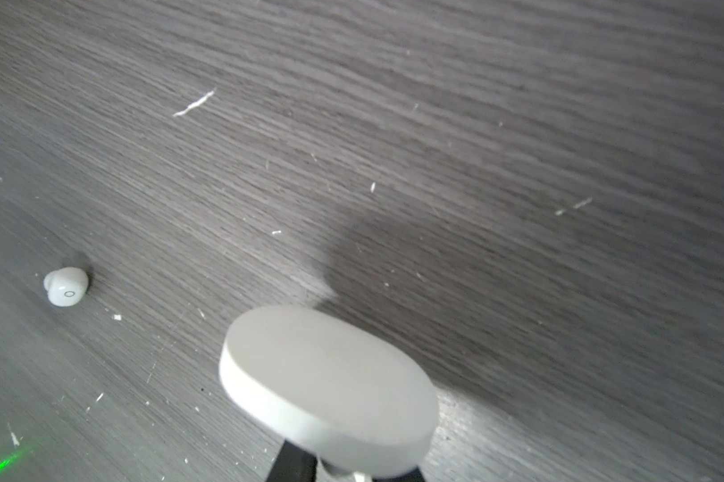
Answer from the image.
1. On which side, left or right, of the fingers is the white earbud at 64,282? Reply in plain English.
Left for the white earbud at 64,282.
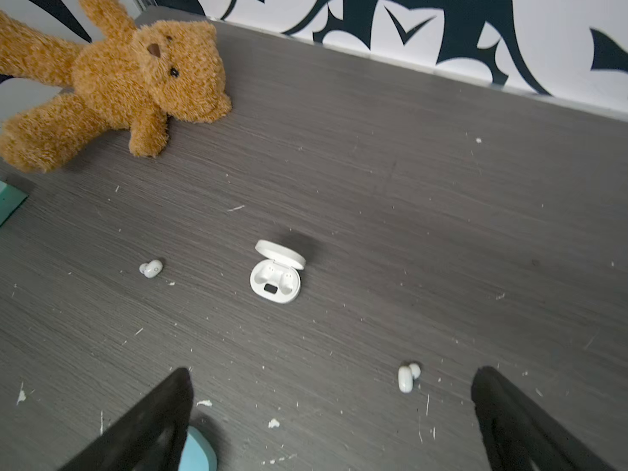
2. On which side, left or right, of the fingers is the case lid at 269,249? Reply in plain English.
Left for the case lid at 269,249.
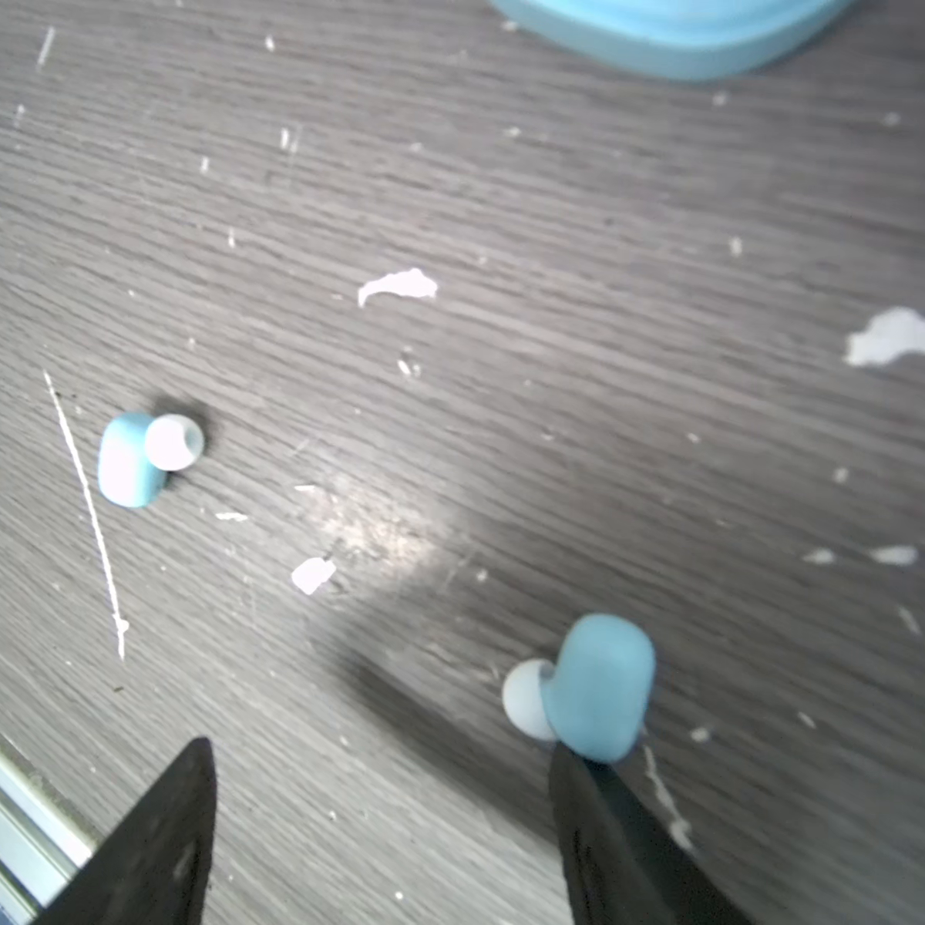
3. On which side, left or right, of the fingers is the blue charging case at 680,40? Reply in plain English.
Right for the blue charging case.
